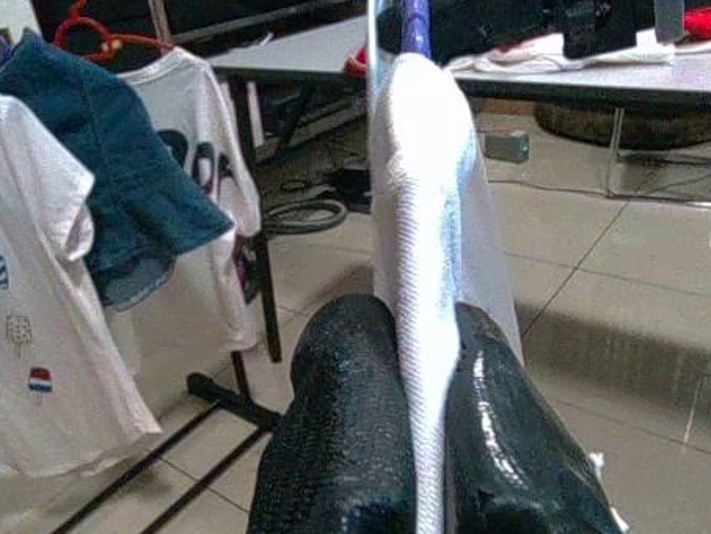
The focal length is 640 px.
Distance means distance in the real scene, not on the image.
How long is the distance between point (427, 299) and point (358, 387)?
0.54 inches

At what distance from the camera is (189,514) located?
43.83 inches

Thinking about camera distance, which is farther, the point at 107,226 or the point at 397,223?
the point at 107,226

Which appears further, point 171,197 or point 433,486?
point 171,197

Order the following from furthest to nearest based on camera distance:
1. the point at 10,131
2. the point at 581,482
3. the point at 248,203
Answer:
the point at 248,203 > the point at 10,131 > the point at 581,482

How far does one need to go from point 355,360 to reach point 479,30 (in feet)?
0.66

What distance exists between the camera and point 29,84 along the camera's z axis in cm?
79.7

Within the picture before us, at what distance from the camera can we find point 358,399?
2.63 inches

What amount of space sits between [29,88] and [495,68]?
2.064 ft

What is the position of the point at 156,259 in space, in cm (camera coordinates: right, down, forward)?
(-29.4, -1.0, 93.7)

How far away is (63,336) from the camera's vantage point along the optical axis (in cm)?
85.1

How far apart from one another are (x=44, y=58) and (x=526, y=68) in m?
0.64

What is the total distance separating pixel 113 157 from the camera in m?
0.85

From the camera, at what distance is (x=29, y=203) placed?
0.77 metres

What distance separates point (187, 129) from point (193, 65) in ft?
0.31

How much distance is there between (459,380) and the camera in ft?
0.23

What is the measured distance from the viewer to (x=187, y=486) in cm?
117.1

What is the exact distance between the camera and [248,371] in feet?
4.78

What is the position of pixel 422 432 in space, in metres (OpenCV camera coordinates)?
(0.007, 0.018, 0.068)

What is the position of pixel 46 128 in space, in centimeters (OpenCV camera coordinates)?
(-40.0, -18.0, 82.0)

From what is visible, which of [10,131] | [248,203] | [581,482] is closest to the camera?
[581,482]

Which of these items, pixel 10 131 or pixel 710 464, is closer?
pixel 10 131
